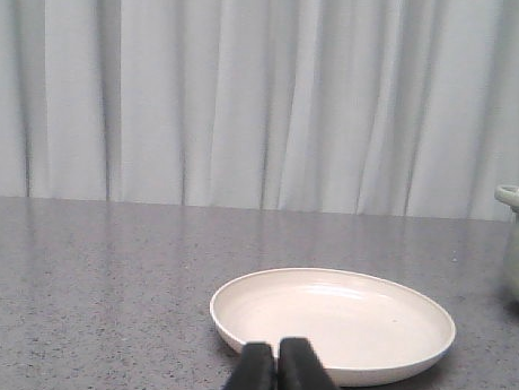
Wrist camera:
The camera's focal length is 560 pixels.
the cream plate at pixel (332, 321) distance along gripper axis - 319 millimeters
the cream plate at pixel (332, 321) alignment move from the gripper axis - 53 millimeters to the right / 176 millimeters down
